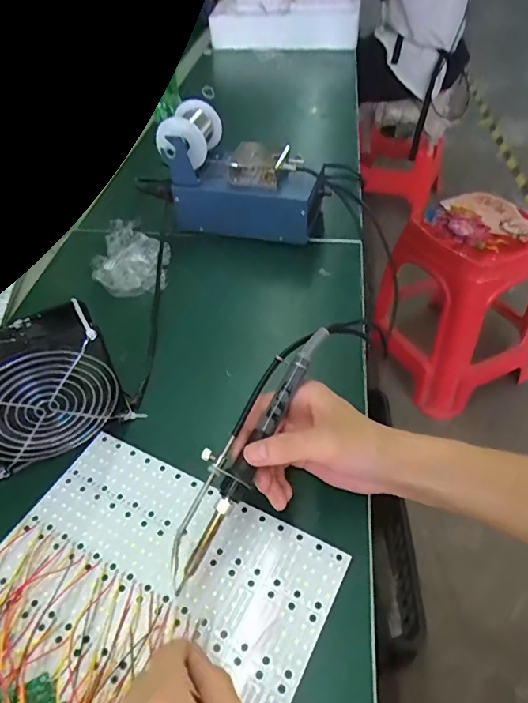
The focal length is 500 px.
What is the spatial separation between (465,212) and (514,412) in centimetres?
59.0

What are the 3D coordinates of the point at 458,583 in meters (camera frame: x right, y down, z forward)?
(0.415, 0.496, 1.071)

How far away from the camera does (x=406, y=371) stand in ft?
4.59

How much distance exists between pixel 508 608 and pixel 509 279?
2.296 ft

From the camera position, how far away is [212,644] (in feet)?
1.08

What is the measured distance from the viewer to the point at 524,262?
1110 millimetres

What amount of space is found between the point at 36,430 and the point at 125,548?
12.0cm

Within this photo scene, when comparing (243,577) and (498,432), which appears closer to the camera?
(243,577)

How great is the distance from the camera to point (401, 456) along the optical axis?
1.231 feet

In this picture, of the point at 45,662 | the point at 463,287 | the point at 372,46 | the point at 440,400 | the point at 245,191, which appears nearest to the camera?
the point at 45,662

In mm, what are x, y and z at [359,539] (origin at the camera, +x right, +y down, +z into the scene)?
(72, 142, 378)

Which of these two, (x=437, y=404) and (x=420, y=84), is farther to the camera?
(x=420, y=84)

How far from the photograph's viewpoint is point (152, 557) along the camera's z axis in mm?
371

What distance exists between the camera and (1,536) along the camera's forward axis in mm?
391

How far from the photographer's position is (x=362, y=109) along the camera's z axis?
1.83m

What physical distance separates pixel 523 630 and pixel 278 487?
0.97 m

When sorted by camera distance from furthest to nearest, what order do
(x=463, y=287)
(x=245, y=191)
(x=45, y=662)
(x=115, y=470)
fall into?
1. (x=463, y=287)
2. (x=245, y=191)
3. (x=115, y=470)
4. (x=45, y=662)

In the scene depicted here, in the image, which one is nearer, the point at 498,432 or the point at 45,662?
the point at 45,662

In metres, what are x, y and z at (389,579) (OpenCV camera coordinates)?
(0.256, 0.466, 1.023)

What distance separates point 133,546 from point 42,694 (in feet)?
0.33

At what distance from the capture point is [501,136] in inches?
98.20

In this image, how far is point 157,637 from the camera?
332mm

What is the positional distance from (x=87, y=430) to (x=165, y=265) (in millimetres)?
262
